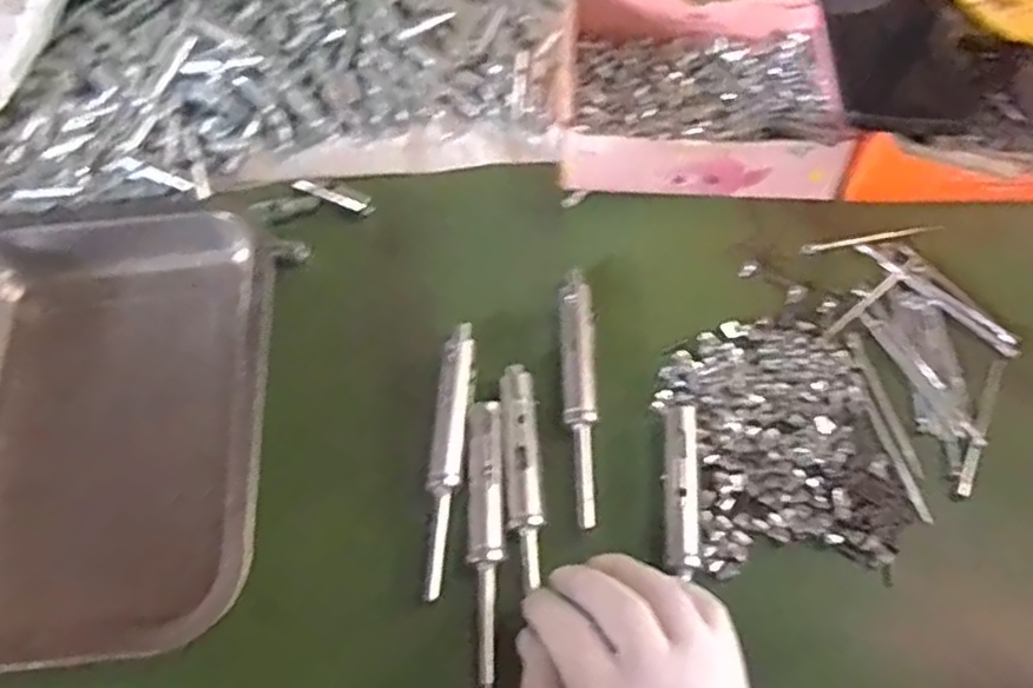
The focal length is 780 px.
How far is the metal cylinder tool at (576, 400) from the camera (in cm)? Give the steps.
Edge pixels: (574, 269), (584, 529)
Physical size parallel to the image plane ≈ 14.4 cm
Apparent size = √((584 − 574)² + (529 − 269)²) = 260 px
Distance from the camera = focal length × physical size ÷ apparent size = 780 × 14.4 ÷ 260 = 43.2 cm
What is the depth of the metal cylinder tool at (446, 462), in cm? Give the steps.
Edge pixels: (464, 322), (428, 602)
Physical size parallel to the image plane ≈ 15.2 cm
Apparent size = √((464 − 428)² + (602 − 322)²) = 282 px
Distance from the camera = focal length × physical size ÷ apparent size = 780 × 15.2 ÷ 282 = 42.0 cm
